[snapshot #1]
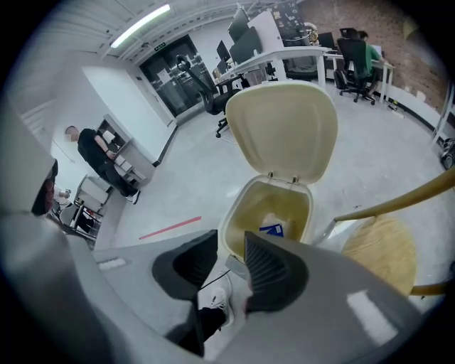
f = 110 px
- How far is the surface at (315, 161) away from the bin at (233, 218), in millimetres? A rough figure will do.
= 242
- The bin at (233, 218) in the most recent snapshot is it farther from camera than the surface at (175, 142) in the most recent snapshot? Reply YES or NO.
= NO.
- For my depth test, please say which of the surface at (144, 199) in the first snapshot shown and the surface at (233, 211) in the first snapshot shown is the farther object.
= surface at (144, 199) in the first snapshot shown
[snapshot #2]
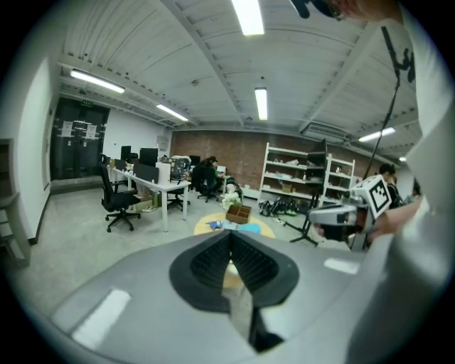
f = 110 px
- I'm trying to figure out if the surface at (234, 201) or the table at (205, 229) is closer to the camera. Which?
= table at (205, 229)
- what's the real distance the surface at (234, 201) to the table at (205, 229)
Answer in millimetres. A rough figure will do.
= 372
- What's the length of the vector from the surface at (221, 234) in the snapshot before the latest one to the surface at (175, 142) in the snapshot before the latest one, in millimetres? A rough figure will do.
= 2639
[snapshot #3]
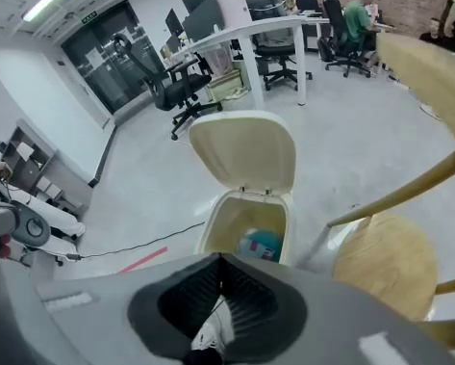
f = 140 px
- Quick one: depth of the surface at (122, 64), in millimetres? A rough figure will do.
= 2395
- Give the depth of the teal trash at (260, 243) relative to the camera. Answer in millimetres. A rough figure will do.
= 573
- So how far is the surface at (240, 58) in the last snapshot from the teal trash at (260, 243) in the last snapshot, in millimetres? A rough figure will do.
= 2493
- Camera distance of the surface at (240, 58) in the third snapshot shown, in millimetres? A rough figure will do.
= 1824
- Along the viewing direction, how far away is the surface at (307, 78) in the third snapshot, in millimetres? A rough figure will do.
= 1543
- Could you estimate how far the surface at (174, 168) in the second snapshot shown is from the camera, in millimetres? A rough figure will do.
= 1581
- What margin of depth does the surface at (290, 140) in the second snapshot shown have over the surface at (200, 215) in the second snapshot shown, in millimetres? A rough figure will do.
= 1250
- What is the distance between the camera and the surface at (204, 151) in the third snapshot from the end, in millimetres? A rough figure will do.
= 1412
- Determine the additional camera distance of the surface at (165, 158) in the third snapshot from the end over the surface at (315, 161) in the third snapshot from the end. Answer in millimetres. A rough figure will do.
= 1730
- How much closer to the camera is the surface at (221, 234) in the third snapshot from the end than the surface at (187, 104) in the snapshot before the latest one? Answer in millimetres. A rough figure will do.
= 2591
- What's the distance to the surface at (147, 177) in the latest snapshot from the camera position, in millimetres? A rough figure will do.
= 1254
